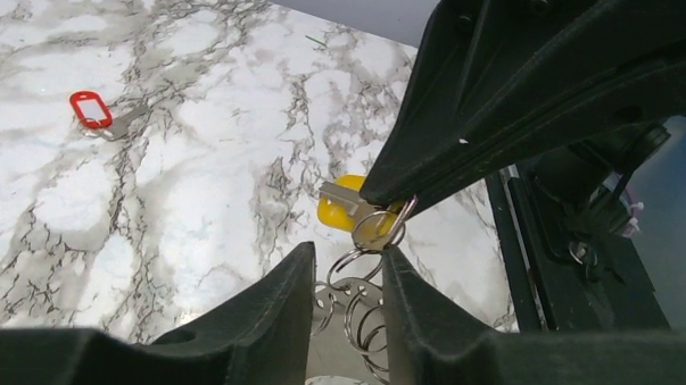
### Is the red-tagged key less than 60 centimeters away from the gripper tips or not? True or false?
True

